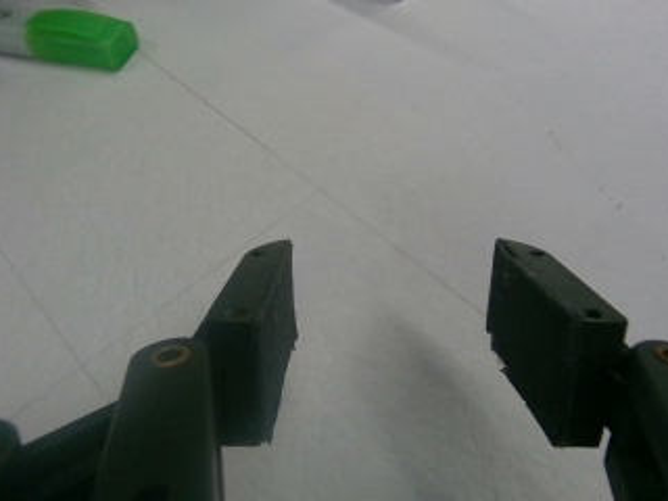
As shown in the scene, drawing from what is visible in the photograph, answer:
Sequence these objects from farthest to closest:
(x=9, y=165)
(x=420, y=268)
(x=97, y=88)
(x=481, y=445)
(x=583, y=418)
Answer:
(x=97, y=88)
(x=9, y=165)
(x=420, y=268)
(x=481, y=445)
(x=583, y=418)

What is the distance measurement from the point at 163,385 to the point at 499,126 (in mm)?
170

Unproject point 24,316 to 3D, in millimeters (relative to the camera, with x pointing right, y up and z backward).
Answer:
(-94, -20, -141)

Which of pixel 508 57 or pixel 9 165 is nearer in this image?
pixel 9 165

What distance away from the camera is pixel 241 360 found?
0.072 meters

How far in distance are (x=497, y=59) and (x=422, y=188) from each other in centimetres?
9.3

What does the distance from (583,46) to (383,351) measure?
7.44 inches

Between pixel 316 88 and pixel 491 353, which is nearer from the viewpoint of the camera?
pixel 491 353

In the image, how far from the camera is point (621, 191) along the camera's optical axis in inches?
6.53

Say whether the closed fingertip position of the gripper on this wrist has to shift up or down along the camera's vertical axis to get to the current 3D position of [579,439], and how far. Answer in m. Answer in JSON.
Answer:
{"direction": "down", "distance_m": 0.024}

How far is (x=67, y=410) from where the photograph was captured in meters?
0.125

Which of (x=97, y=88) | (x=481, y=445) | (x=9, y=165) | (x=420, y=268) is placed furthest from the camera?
(x=97, y=88)

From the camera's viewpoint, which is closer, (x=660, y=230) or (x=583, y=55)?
(x=660, y=230)

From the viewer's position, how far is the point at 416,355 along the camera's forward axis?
132 mm

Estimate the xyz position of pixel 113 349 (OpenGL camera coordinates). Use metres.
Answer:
(-0.064, -0.029, -0.134)

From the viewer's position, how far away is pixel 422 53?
0.703ft

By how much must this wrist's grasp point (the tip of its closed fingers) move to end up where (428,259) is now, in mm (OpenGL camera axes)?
(18, 3, -38)

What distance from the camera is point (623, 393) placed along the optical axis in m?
0.066

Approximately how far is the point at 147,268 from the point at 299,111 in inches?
3.52

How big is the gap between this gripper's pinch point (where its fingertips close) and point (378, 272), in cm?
3.5

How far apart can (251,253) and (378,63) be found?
14.9cm

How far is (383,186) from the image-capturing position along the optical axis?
168mm

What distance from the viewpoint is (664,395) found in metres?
0.056

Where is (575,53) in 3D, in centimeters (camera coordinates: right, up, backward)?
(11.7, 9.6, -21.4)

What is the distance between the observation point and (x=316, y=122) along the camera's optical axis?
18.7cm

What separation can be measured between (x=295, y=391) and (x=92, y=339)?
6.3 cm

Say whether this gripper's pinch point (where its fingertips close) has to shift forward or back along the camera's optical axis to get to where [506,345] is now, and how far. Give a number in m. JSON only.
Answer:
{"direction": "back", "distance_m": 0.021}
